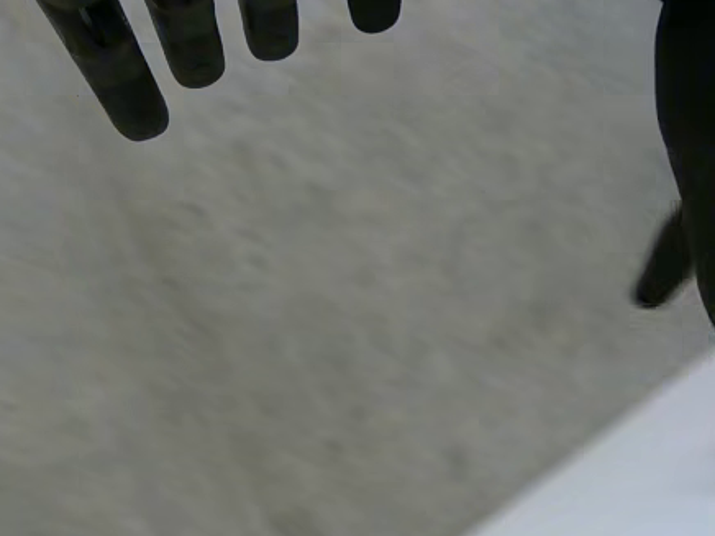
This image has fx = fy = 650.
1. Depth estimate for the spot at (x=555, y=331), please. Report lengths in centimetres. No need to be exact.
roughly 76 centimetres
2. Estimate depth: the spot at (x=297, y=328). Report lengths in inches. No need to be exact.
roughly 26 inches
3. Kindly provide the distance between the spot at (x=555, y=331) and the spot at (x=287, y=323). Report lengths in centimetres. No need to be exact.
roughly 33 centimetres
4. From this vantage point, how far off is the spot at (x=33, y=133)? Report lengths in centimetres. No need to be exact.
roughly 62 centimetres
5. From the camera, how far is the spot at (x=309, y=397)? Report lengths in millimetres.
roughly 642 millimetres
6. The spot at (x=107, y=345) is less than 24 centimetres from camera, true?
no
